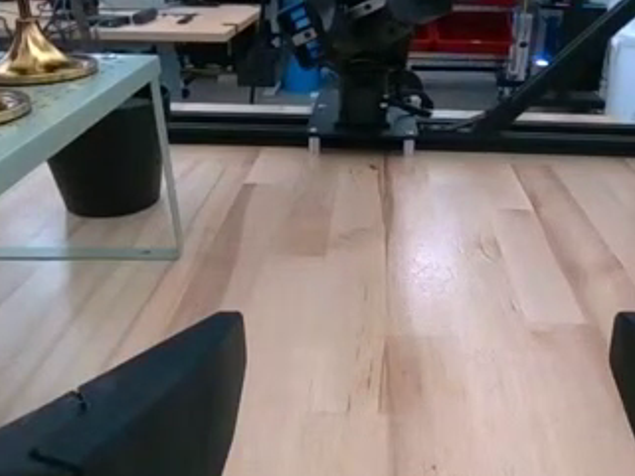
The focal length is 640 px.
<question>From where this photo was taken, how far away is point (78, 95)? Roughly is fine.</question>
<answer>approximately 13 in</answer>
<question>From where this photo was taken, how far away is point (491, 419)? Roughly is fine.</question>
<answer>approximately 13 in</answer>
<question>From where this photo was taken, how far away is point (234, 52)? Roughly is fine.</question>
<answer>approximately 86 in</answer>
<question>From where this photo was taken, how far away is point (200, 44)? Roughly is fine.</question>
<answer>approximately 81 in</answer>
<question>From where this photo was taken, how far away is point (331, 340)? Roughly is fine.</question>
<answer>approximately 16 in</answer>
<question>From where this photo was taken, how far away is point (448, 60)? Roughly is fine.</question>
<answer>approximately 176 in</answer>
